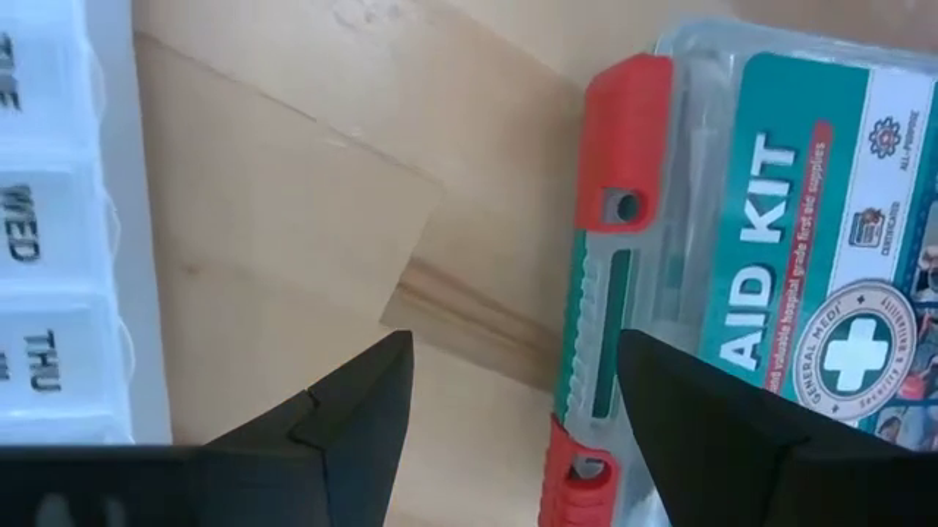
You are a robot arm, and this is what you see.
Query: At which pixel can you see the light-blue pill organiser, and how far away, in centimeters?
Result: [44, 234], 9.0cm
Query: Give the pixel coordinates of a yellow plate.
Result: There isn't a yellow plate in this view.
